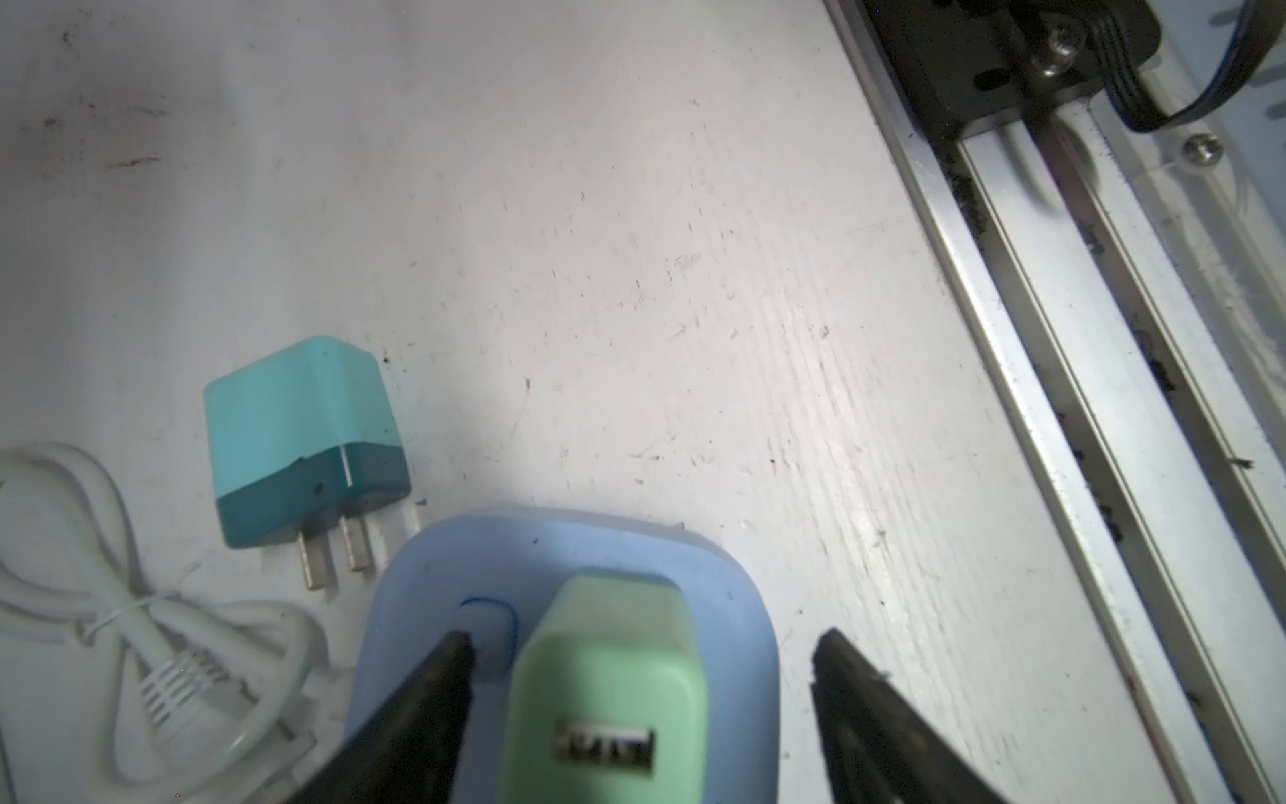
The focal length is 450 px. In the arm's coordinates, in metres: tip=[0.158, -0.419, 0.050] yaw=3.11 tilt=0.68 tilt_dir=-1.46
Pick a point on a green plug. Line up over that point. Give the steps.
Green plug: at (609, 696)
Spot straight below the gripper: (636, 653)
Gap right in the image ≈ 0.001 m
Gap up in the image ≈ 0.007 m (measured in the arm's xy plane; from this camera angle, the point appears below the landing spot)
Image right, in the arm's axes = (cos(yaw), sin(yaw)) = (cos(3.11), sin(3.11)) = (-1.000, 0.032)
Image up, in the arm's axes = (-sin(yaw), cos(yaw)) = (-0.032, -1.000)
Move = gap right × image right + gap up × image up = 0.001 × (-1.000, 0.032) + 0.007 × (-0.032, -1.000) = (-0.001, -0.007) m
Goal = tip + move = (0.158, -0.419) + (-0.001, -0.007) = (0.157, -0.426) m
Distance to move = √((-0.001)² + (-0.007)²) = 0.007 m
Lined up before the move (within 0.02 m)? 0.007 < 0.02, so yes
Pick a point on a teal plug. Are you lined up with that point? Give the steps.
Teal plug: at (305, 445)
Spot straight below the gripper: (636, 653)
Gap right in the image ≈ -0.088 m
Gap up in the image ≈ 0.042 m
Image right, in the arm's axes = (cos(yaw), sin(yaw)) = (cos(3.11), sin(3.11)) = (-1.000, 0.032)
Image up, in the arm's axes = (-sin(yaw), cos(yaw)) = (-0.032, -1.000)
Move = gap right × image right + gap up × image up = -0.088 × (-1.000, 0.032) + 0.042 × (-0.032, -1.000) = (0.087, -0.045) m
Goal = tip + move = (0.158, -0.419) + (0.087, -0.045) = (0.245, -0.464) m
Distance to move = √(0.087² + (-0.045)²) = 0.098 m
Lined up (within 0.02 m)? 0.098 ≥ 0.02, so no
